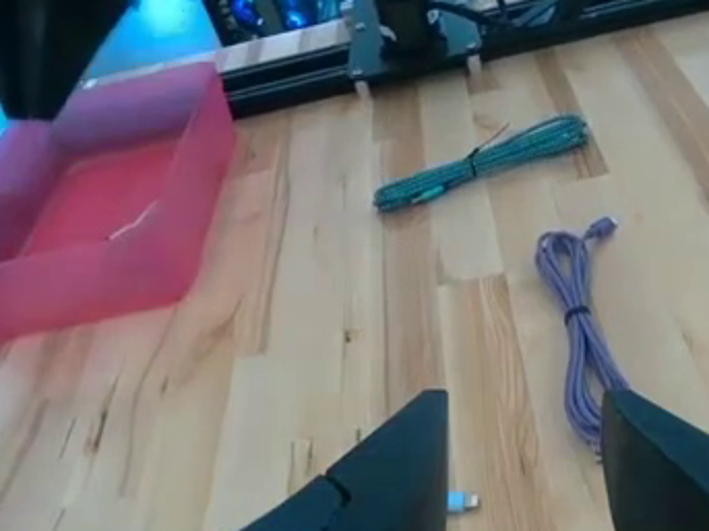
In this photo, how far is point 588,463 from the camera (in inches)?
11.90

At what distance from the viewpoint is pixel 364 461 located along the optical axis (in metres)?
0.08

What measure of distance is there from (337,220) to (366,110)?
0.524ft

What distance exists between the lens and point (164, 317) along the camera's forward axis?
0.49 metres

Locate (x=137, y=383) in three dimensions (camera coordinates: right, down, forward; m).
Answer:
(-0.135, 0.076, 0.449)

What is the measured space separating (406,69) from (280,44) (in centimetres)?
20.4

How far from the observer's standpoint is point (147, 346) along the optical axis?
47.5cm

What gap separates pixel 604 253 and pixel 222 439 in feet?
0.83

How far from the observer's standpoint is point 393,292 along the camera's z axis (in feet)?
1.43

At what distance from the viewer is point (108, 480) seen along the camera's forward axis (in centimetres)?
39.7

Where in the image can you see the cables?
(583, 358)

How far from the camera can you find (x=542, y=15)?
0.62 metres

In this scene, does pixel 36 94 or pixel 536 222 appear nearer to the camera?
pixel 36 94

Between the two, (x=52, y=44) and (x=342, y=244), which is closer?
(x=52, y=44)

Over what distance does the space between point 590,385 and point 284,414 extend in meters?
0.17

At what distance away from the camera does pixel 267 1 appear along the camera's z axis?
2.09 metres

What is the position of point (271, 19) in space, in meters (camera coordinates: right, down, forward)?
(-0.235, -0.736, 2.127)

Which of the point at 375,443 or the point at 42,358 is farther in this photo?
the point at 42,358
